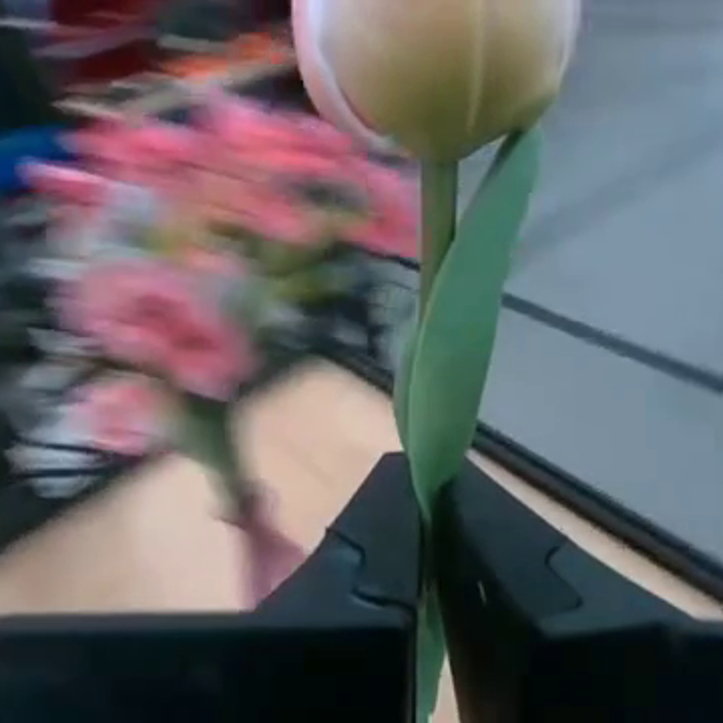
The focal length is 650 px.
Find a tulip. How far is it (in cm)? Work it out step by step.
Pixel: (432, 73)
Edges: (304, 81), (561, 81)
Size in pixels = 561 - 304 = 257 px
Physical size ≈ 3.4 cm
Distance = focal length · physical size / size in pixels = 650 · 3.4 / 257 = 8.6 cm
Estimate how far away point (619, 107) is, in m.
3.42
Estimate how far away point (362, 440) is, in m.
0.63
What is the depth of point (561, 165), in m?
3.08
